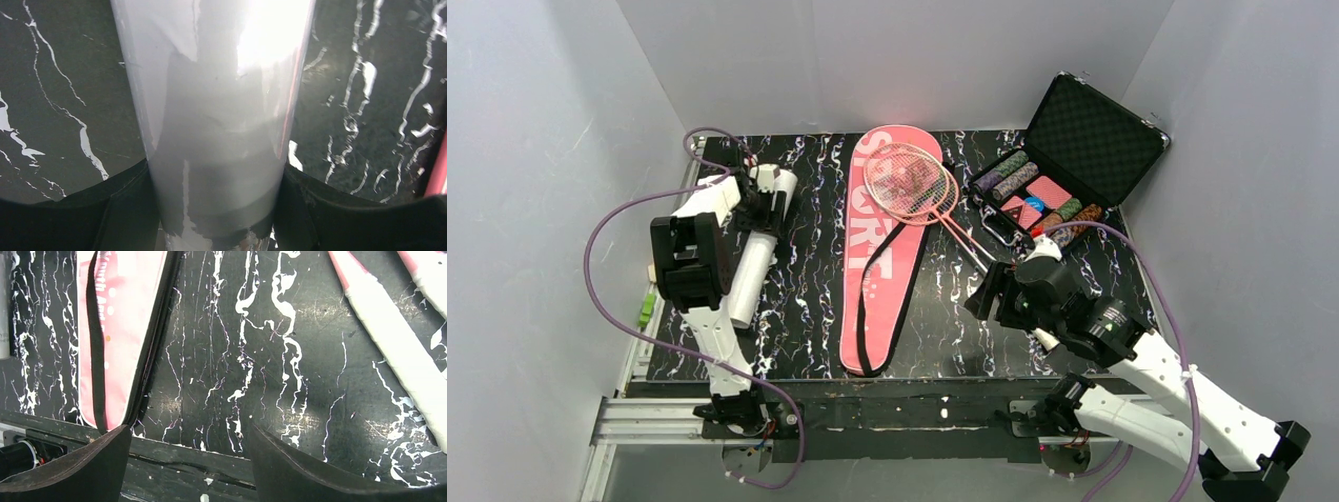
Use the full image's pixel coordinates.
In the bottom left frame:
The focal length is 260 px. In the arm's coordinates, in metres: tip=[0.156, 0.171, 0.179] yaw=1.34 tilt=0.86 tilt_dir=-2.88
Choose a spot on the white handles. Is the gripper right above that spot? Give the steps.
White handles: pixel (384, 326)
Spot straight below the gripper: (261, 397)
Error right in the picture ~ 0.107 m
Error up in the picture ~ 0.070 m
Picture right, in the arm's axes = (cos(yaw), sin(yaw)) = (cos(1.34), sin(1.34)) = (0.229, 0.973)
Picture up, in the arm's axes = (-sin(yaw), cos(yaw)) = (-0.973, 0.229)
Move = error right * picture right + error up * picture up = 0.107 * (0.229, 0.973) + 0.070 * (-0.973, 0.229) = (-0.044, 0.120) m
Goal = tip + move = (0.156, 0.171) + (-0.044, 0.120) = (0.112, 0.291) m
Length of the move = sqrt((-0.044)**2 + 0.120**2) = 0.128 m
Lined up (within 0.02 m)? 0.128 >= 0.02, so no
